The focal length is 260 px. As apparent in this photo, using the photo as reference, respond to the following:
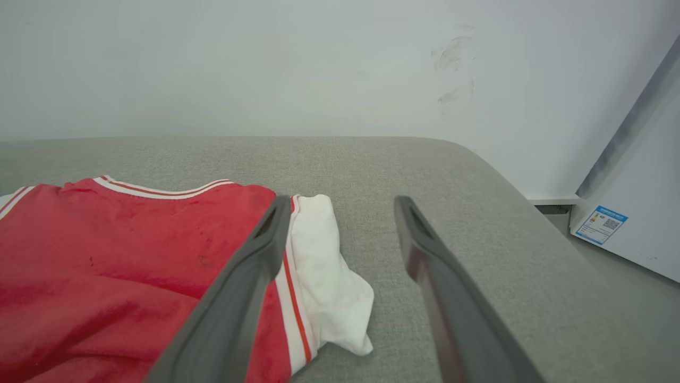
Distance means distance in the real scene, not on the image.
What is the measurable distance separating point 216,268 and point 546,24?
0.741m

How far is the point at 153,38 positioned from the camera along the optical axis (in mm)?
478

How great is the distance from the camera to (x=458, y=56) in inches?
21.41

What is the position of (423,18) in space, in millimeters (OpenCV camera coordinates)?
(166, -334, 499)

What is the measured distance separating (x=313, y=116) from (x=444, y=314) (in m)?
0.570

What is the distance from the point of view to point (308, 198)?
252mm

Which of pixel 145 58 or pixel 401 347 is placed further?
pixel 145 58

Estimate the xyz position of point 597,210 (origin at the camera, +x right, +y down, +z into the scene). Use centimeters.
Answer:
(72.6, 5.9, 69.8)

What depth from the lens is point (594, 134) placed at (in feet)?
2.234

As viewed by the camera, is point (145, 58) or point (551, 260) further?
point (145, 58)

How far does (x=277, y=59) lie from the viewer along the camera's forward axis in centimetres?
52.0

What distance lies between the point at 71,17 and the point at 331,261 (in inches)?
26.07

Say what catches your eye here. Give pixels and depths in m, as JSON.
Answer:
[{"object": "pale wall", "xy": [265, 64], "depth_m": 0.522}, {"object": "blue label", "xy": [600, 224], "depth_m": 0.708}]

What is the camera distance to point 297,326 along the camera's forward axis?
0.554ft

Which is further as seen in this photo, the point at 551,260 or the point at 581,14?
the point at 581,14

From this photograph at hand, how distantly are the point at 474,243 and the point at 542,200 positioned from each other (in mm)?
745

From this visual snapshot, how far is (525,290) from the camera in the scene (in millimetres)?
215

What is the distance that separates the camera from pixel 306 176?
0.321 metres
